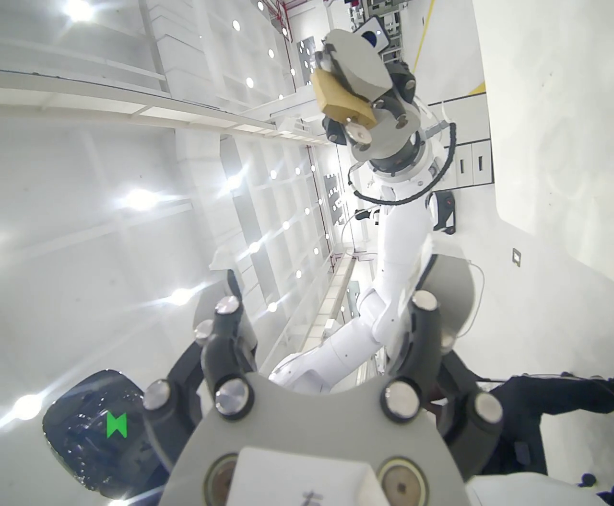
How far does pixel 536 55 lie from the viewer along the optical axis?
29.3 cm

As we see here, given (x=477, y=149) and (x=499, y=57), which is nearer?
(x=499, y=57)

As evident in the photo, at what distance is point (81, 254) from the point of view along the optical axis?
2.002 meters

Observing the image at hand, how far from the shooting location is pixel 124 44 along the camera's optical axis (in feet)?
8.104

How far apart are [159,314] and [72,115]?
2.234 meters

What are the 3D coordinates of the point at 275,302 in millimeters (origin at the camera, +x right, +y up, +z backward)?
(-703, -1287, -4801)

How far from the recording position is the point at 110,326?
2.170m

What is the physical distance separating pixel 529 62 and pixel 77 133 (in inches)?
126.30

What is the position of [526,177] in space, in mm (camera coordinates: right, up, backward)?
(389, 115, -390)

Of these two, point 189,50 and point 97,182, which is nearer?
point 97,182

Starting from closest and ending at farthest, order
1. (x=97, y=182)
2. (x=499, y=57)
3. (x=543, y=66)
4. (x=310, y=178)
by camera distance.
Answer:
(x=543, y=66) < (x=499, y=57) < (x=97, y=182) < (x=310, y=178)

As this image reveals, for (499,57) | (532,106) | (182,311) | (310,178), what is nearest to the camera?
(532,106)

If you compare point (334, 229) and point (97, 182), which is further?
point (334, 229)

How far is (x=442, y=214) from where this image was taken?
285.2 cm

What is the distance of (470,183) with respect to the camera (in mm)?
1977

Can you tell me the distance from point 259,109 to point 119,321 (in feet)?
14.006

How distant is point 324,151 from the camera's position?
236.12 inches

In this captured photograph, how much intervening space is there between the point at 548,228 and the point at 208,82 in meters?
4.578

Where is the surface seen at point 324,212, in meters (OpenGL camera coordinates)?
(0.440, 0.806, -6.514)

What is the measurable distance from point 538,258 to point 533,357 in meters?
0.758

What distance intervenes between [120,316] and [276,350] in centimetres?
311.9

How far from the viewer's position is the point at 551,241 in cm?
35.1

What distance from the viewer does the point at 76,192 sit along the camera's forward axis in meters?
1.998
